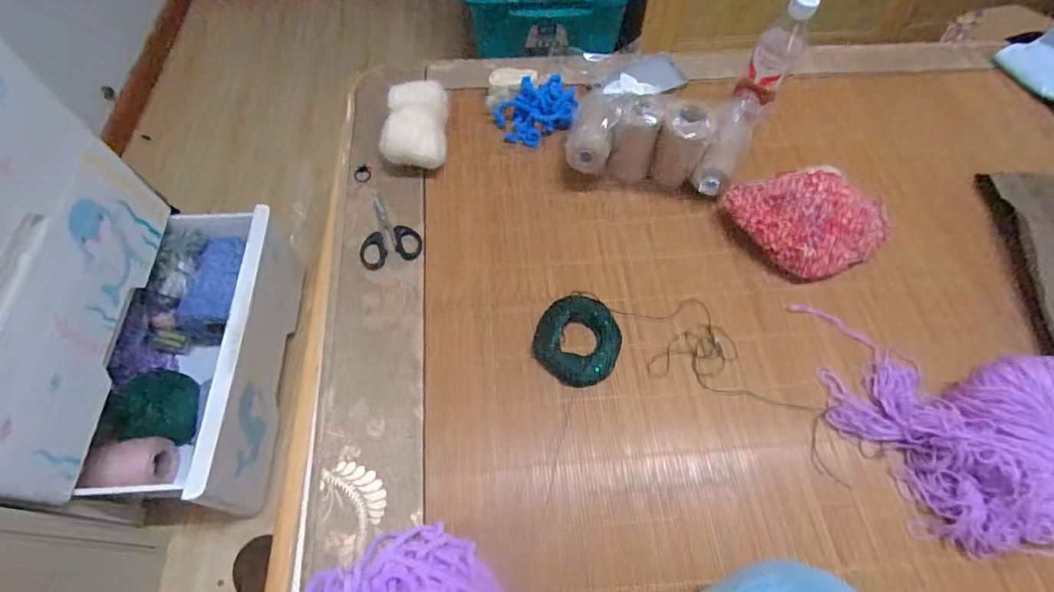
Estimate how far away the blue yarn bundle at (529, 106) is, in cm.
72.6
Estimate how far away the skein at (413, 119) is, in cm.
67.7
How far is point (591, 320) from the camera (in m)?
0.567
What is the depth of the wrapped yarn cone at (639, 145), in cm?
66.0
